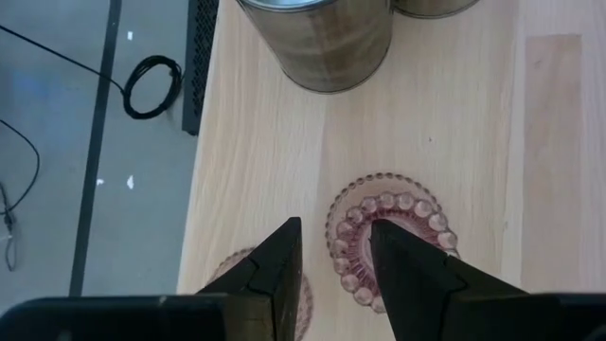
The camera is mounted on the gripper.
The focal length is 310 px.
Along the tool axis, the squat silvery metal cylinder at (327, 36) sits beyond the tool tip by 4.6 cm.
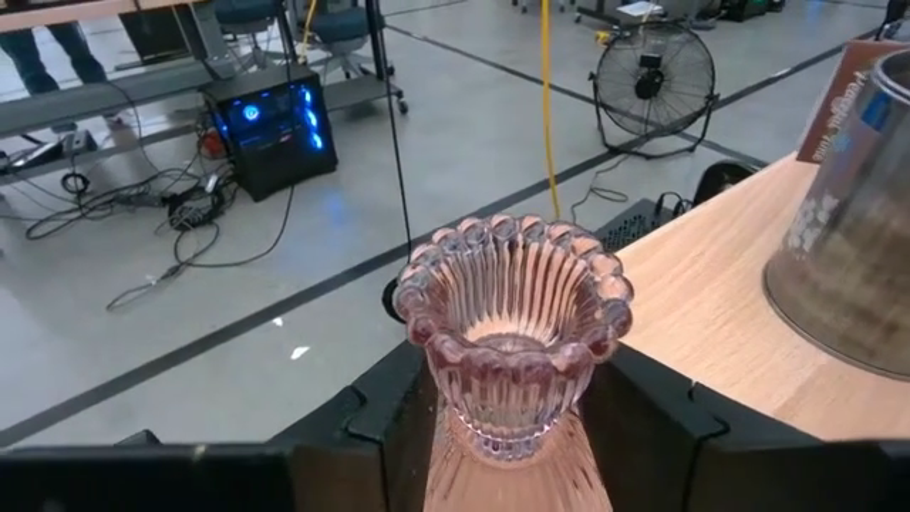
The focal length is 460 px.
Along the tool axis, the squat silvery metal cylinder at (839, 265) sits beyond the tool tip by 5.1 cm.
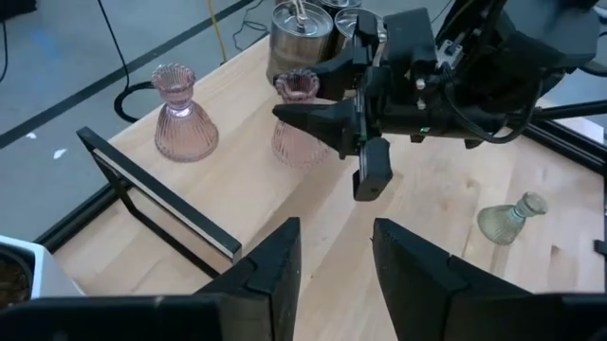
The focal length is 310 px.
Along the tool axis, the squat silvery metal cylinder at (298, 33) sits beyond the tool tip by 30.0 cm.
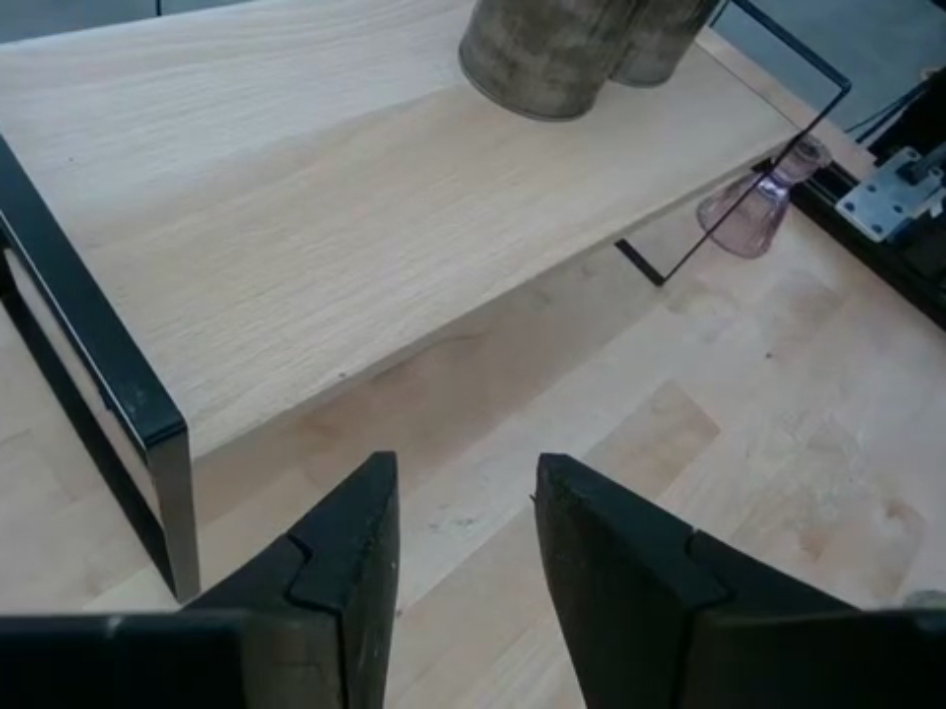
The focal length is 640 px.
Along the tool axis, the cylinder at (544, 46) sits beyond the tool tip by 22.0 cm.
